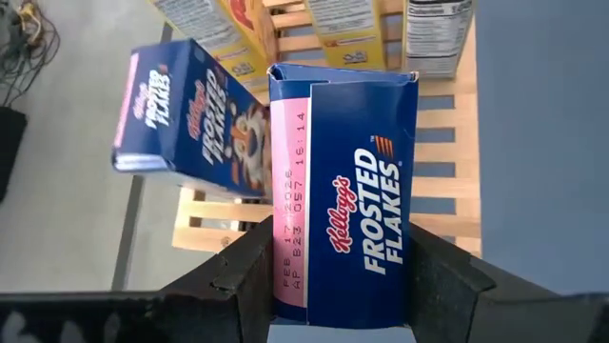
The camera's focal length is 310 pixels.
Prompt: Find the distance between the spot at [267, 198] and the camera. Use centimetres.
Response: Around 25.0 cm.

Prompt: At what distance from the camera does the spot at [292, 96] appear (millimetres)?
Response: Roughly 82 mm.

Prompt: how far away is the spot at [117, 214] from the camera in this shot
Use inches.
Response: About 63.3 in.

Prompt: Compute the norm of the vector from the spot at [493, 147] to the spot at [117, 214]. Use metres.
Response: About 1.756 m apart.

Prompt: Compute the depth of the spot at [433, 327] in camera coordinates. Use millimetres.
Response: Looks like 74 mm.

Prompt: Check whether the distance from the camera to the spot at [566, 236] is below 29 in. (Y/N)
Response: Y

